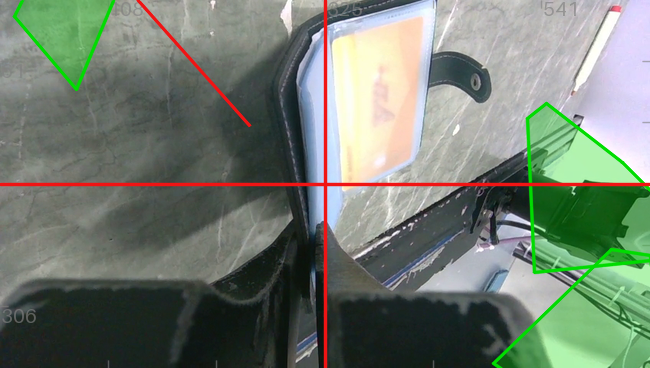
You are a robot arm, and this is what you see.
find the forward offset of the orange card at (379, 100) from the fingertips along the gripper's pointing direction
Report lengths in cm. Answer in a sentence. I'd say 6.6 centimeters.
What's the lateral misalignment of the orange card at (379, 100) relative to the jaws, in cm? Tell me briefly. About 3.5 centimeters right, I think.
